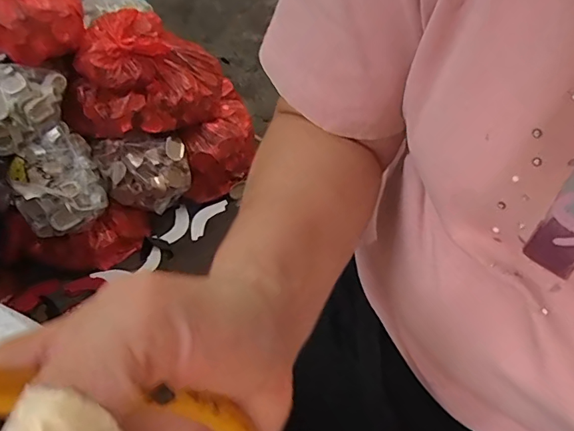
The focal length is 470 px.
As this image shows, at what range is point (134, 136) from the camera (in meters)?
1.032

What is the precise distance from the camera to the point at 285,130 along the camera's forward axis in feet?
0.927

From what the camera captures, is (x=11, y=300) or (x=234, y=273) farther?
(x=11, y=300)

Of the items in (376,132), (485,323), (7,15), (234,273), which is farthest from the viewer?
(7,15)

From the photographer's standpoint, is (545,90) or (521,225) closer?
(545,90)

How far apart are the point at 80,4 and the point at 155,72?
21.2 cm

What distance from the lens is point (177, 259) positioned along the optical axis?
1108 millimetres

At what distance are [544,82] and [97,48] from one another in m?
0.927

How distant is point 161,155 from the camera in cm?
105.0

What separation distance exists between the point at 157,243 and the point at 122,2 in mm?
564

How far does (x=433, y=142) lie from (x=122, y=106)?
0.865m

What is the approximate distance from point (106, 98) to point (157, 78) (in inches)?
5.00

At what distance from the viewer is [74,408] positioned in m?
0.095

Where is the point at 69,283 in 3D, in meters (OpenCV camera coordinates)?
(-0.473, 0.148, 1.030)

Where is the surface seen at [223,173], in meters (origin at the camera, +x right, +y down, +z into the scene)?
(-0.157, -0.103, 1.172)

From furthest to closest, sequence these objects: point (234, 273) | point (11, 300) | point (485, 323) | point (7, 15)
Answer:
point (11, 300) → point (7, 15) → point (485, 323) → point (234, 273)

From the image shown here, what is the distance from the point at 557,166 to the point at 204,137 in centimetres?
100.5

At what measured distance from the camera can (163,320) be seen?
0.111m

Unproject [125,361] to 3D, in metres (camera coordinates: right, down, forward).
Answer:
(-0.036, 0.032, 0.105)

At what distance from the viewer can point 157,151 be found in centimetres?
104.4

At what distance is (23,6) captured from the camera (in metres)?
0.845

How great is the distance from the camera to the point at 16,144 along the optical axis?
0.904 metres
